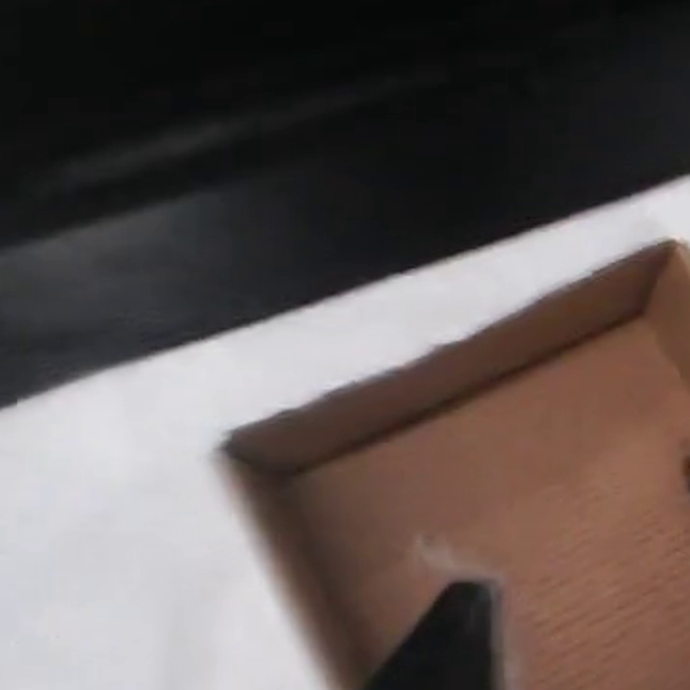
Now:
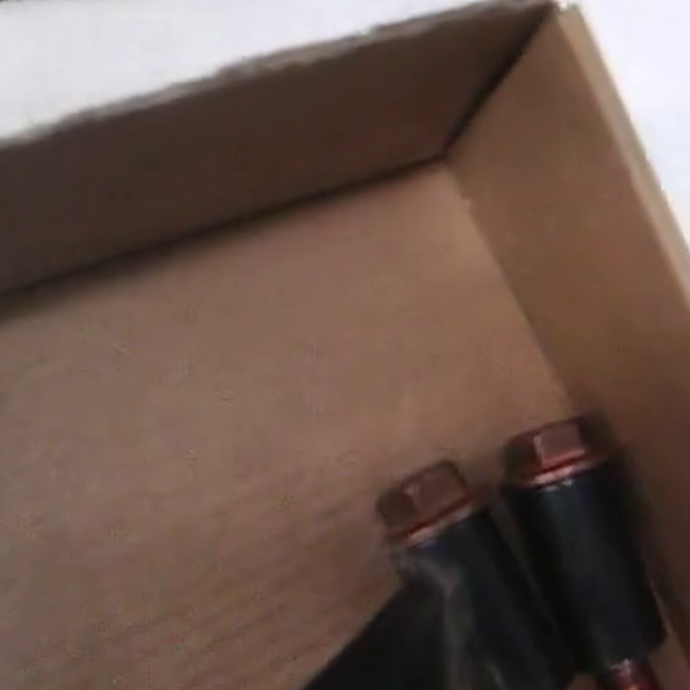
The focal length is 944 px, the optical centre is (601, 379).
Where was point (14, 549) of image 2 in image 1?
[501, 498]
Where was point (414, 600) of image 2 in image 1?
on the gripper
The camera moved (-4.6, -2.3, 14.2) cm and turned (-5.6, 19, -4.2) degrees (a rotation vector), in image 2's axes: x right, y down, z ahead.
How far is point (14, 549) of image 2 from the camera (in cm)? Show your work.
Same point in image 1: (501, 498)
Lens distortion: too large to triangulate
Depth ≈ 15.0 cm
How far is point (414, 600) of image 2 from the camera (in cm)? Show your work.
Same point in image 1: it moves with the camera, so can't triangulate
Depth ≈ 10.7 cm
